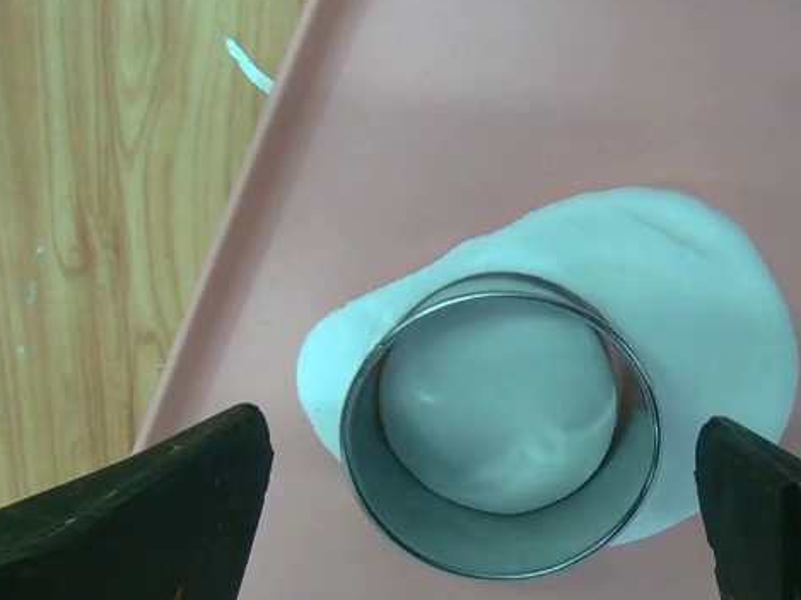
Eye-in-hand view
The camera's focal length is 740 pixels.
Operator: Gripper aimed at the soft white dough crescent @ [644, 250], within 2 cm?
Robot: nope
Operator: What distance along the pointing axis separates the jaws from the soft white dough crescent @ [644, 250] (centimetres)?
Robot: 4.9 cm.
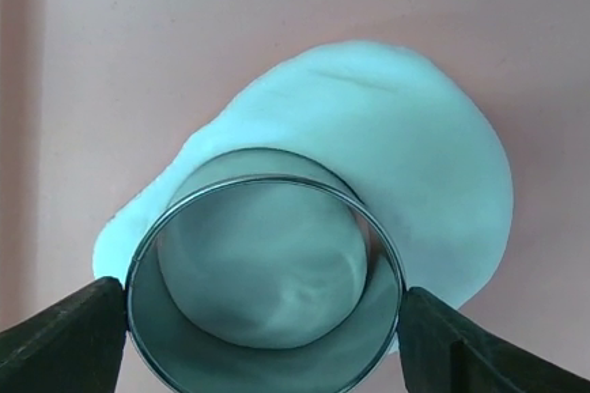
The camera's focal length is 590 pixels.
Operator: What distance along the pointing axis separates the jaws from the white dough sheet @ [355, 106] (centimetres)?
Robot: 4.3 cm.
